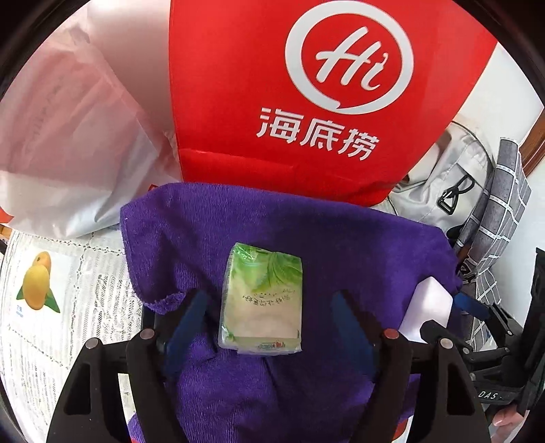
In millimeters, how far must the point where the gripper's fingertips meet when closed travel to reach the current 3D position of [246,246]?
37

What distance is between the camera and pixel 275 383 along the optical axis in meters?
0.13

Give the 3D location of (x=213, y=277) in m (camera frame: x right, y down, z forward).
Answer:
(-0.043, 0.032, 0.157)

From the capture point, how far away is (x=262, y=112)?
4.92 inches

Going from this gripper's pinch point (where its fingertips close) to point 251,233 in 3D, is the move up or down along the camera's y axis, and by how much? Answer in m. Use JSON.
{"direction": "up", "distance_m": 0.037}

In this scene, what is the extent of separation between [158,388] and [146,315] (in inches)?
3.20

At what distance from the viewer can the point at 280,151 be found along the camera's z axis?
15.7 centimetres

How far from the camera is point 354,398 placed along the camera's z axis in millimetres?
133

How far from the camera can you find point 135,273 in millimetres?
115

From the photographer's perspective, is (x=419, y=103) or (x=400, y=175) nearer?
(x=419, y=103)

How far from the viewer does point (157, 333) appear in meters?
0.07

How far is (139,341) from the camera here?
0.06 metres

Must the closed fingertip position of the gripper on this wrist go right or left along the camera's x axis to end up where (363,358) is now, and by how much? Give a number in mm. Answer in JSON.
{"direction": "right", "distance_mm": 38}

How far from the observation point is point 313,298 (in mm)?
170

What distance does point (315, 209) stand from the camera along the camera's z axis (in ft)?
0.58

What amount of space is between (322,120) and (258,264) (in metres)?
0.11

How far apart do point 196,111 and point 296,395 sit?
22.4cm

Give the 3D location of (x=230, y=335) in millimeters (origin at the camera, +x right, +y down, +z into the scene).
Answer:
(-23, 60, 115)

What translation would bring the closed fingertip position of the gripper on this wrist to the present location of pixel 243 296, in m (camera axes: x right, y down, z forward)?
(-0.016, 0.004, 0.001)

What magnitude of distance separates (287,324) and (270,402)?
65 mm

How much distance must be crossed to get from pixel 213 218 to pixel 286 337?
0.339 ft

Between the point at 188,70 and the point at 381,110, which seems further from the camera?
the point at 381,110

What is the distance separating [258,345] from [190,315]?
52 mm

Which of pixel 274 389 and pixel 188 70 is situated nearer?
pixel 188 70

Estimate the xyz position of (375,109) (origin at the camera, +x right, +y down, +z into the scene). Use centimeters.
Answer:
(7.6, -9.0, 11.4)

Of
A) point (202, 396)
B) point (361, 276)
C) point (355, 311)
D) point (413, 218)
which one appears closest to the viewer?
point (355, 311)

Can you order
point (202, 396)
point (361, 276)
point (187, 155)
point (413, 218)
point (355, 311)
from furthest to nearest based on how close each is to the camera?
1. point (413, 218)
2. point (361, 276)
3. point (187, 155)
4. point (202, 396)
5. point (355, 311)
